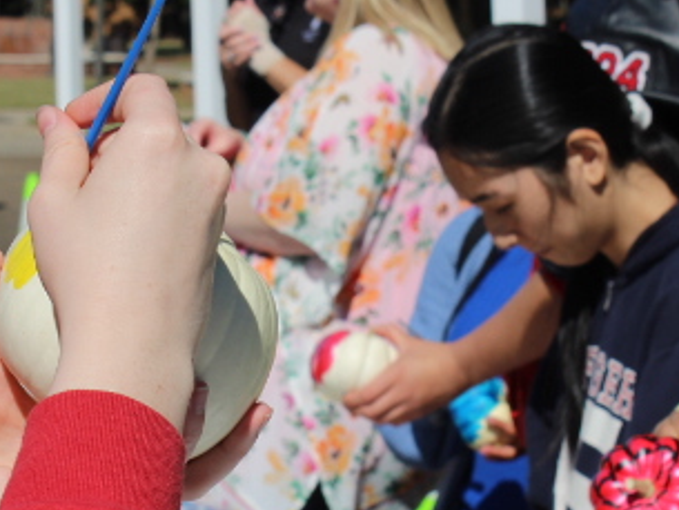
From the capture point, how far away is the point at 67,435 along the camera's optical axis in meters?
0.94

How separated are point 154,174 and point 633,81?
2.62 m

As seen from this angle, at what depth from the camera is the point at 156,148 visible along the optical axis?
0.98 metres

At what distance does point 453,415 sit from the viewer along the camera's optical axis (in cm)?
382

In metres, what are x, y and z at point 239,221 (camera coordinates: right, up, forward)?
(-0.27, 0.09, 4.27)

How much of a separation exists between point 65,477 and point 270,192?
3.26m

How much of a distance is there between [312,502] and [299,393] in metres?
0.34

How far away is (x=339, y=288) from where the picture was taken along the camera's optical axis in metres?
4.24

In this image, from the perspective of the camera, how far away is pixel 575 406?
126 inches

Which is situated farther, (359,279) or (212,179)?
(359,279)

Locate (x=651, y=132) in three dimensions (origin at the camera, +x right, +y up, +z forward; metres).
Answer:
(0.63, 0.25, 3.22)

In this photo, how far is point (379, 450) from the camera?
418 cm

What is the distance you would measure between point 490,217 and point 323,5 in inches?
78.1

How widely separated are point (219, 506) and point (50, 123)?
3317mm

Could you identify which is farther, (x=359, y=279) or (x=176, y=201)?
(x=359, y=279)

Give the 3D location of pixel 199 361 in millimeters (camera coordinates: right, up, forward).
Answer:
(-103, -78, 1145)

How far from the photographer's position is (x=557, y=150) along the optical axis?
3.09 m

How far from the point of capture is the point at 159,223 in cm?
96

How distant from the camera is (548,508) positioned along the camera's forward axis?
11.1 ft

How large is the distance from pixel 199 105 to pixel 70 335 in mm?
6361

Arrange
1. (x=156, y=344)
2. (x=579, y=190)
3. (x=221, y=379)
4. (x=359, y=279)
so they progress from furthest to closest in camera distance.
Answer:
(x=359, y=279)
(x=579, y=190)
(x=221, y=379)
(x=156, y=344)

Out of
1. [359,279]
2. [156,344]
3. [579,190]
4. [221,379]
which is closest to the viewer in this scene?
[156,344]

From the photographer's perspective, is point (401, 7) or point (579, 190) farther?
point (401, 7)
